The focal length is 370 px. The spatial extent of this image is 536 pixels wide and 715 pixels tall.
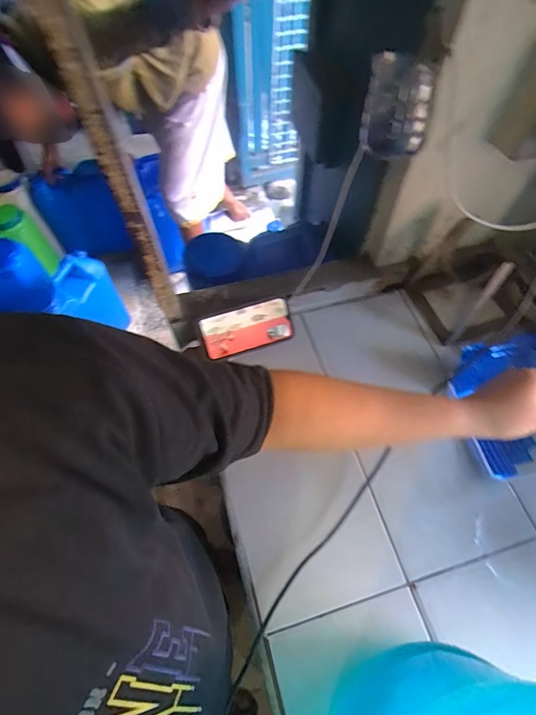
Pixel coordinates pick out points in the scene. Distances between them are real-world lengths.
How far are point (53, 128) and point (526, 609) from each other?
1191mm

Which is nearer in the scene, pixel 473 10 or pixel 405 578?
pixel 473 10

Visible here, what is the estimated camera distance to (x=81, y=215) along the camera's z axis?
4.280ft

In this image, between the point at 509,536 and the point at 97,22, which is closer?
the point at 509,536

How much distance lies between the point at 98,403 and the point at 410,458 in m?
0.485

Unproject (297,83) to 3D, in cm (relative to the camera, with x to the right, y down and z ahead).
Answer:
(6.4, -59.5, 81.0)

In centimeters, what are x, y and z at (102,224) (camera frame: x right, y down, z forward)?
(-59.2, -47.3, 133.3)

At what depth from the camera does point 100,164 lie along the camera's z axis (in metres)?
0.368

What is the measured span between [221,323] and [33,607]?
0.494 metres

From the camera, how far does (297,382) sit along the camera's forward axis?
14.24 inches

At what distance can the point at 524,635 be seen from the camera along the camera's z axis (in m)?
0.451

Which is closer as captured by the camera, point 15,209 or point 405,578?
point 405,578

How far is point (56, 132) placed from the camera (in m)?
0.836

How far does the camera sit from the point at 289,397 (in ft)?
1.167

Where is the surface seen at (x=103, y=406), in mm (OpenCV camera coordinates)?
(-77, 23, 176)

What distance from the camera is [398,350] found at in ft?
2.172

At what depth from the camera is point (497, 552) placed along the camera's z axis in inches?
19.90

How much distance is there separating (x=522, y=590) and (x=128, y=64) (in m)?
1.200

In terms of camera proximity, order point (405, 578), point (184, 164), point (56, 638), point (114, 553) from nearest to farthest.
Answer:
point (56, 638), point (114, 553), point (405, 578), point (184, 164)

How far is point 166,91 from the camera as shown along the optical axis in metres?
0.951

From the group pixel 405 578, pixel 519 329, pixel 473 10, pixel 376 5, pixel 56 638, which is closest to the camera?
pixel 56 638

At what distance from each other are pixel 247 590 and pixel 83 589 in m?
0.377

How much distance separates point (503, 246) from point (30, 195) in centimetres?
141.7
